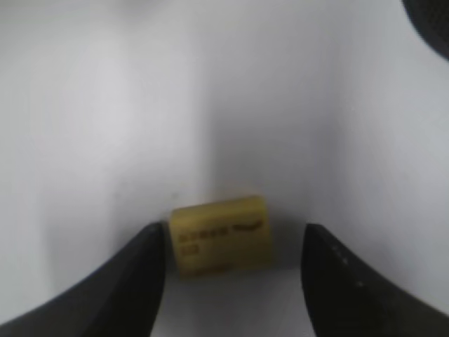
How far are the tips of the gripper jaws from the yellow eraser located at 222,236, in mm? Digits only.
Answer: 8
